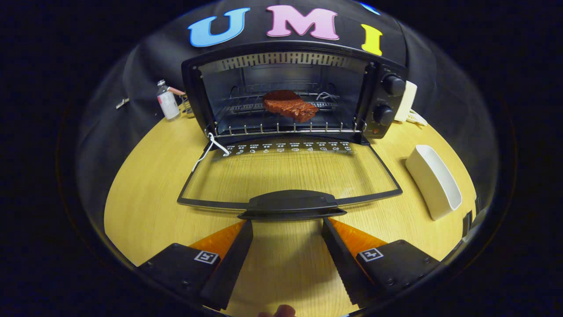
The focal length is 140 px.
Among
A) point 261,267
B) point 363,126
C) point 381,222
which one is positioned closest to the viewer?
point 261,267

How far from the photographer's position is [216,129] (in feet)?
0.681

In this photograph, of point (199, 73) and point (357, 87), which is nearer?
point (199, 73)

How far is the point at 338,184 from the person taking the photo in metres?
0.187

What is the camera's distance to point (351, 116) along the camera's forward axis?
21.2 cm

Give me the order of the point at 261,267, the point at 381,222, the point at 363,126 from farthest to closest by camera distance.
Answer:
the point at 363,126 → the point at 381,222 → the point at 261,267

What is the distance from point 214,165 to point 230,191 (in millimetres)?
64

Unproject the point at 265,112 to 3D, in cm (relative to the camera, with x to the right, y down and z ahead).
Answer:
(-4.2, -11.9, 27.0)

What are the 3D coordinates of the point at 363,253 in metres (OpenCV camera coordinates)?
(0.048, 0.064, 0.063)

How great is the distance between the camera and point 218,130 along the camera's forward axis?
0.213m

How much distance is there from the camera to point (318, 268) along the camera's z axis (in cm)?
10.8

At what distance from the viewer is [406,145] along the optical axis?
0.831 ft

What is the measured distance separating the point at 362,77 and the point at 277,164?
19.6 cm

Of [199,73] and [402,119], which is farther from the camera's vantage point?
[402,119]

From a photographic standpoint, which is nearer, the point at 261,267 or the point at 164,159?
the point at 261,267

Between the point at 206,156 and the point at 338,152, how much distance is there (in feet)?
0.735

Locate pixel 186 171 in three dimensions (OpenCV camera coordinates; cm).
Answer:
(-16.9, 1.4, 20.4)

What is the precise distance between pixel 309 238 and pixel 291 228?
0.024 metres

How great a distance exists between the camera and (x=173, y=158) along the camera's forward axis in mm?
227

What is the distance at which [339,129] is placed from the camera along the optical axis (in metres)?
0.218

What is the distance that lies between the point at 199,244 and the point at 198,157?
7.47 inches

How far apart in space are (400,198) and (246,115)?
12.74 inches

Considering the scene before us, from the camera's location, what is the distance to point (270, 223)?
0.149 metres
